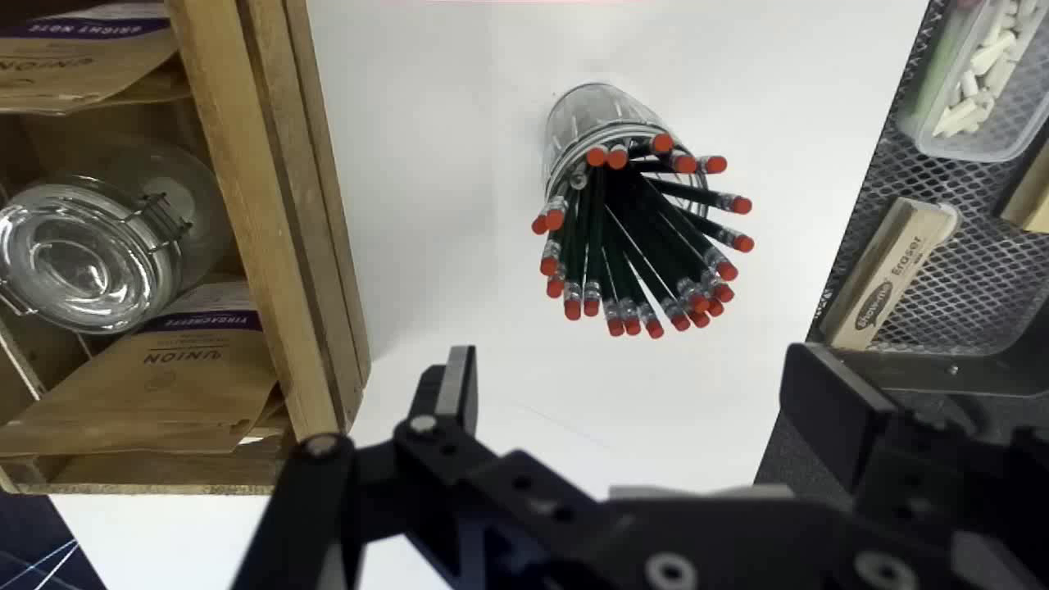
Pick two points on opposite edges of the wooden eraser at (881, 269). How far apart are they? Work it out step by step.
True size ≈ 4.8 cm
Opposite edges: (862, 255), (906, 287)
Size in pixels = √((906 - 862)² + (287 - 255)²) = 54 px
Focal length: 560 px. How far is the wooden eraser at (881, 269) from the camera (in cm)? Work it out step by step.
Depth = focal length · true size / size in pixels = 560 · 4.8 / 54 = 49.8 cm
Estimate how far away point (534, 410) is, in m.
0.538
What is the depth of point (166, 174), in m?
0.375
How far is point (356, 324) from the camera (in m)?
0.460
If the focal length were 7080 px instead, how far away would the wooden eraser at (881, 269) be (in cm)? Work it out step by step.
Depth = focal length · true size / size in pixels = 7080 · 4.8 / 54 = 629.3 cm
